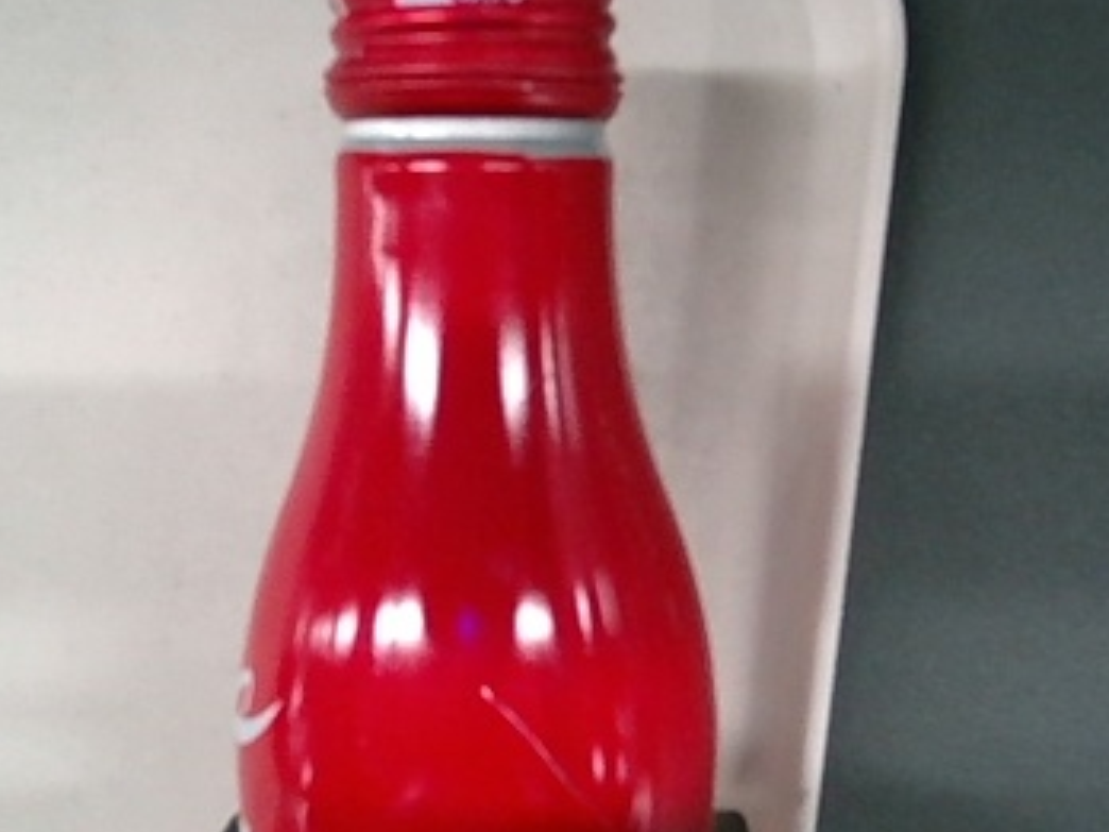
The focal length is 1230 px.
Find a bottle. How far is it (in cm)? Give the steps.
Pixel: (476, 702)
Endpoints: (266, 564), (686, 564)
Size in the image = 686 − 266 = 420 px
Real size ≈ 4.1 cm
Depth = focal length × real size / size in the image = 1230 × 4.1 / 420 = 12.0 cm
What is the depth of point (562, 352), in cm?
11.4
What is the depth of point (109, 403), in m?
0.176
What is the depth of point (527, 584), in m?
0.111
